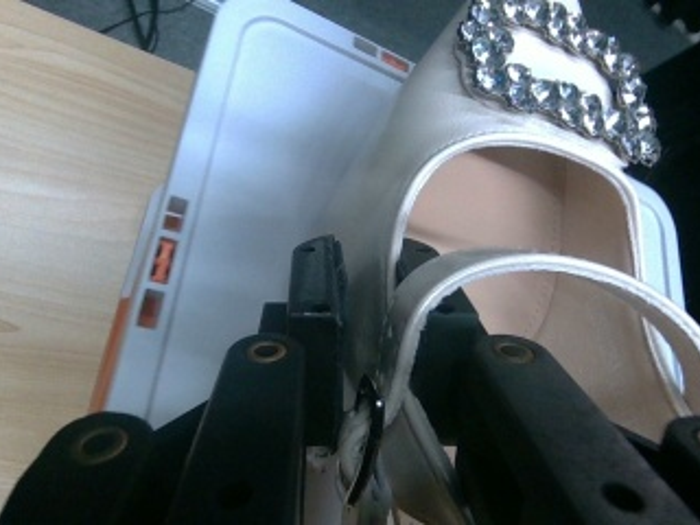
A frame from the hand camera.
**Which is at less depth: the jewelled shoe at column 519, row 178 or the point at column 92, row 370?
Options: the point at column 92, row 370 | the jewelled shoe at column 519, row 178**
the jewelled shoe at column 519, row 178

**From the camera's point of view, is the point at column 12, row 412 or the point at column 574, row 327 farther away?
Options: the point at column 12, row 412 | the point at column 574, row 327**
the point at column 12, row 412

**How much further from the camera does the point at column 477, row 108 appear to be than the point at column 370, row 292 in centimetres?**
2.6 centimetres

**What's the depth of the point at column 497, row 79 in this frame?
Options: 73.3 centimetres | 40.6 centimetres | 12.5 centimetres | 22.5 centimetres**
12.5 centimetres

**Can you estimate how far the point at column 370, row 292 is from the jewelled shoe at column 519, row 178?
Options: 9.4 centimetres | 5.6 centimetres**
9.4 centimetres

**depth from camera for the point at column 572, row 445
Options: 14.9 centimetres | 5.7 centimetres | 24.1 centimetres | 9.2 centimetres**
5.7 centimetres

